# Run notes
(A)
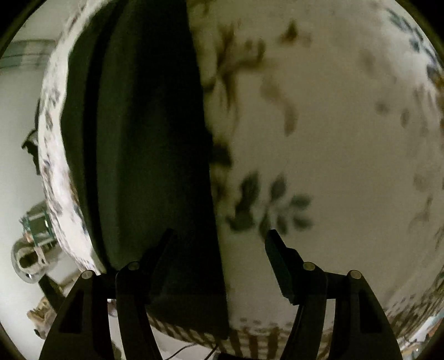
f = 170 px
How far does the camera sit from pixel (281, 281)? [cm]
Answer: 7.7
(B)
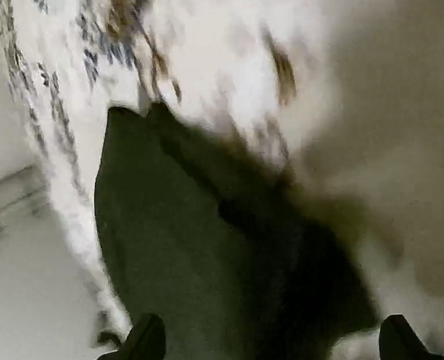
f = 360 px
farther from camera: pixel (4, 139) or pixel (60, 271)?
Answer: pixel (60, 271)
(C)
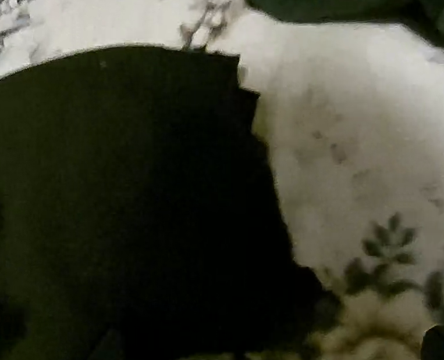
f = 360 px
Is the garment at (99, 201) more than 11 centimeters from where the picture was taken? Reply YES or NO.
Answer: YES.
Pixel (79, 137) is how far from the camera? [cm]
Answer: 25.8
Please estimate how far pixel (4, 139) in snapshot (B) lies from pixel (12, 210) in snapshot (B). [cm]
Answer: 47.6
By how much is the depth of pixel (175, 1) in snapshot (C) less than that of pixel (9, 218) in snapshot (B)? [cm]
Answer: 170.9
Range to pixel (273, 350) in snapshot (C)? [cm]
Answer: 20.9
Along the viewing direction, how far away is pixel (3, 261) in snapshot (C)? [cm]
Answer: 21.6
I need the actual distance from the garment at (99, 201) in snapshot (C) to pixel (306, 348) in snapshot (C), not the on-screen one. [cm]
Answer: 17.1
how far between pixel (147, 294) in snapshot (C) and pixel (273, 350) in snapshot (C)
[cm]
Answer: 8.9
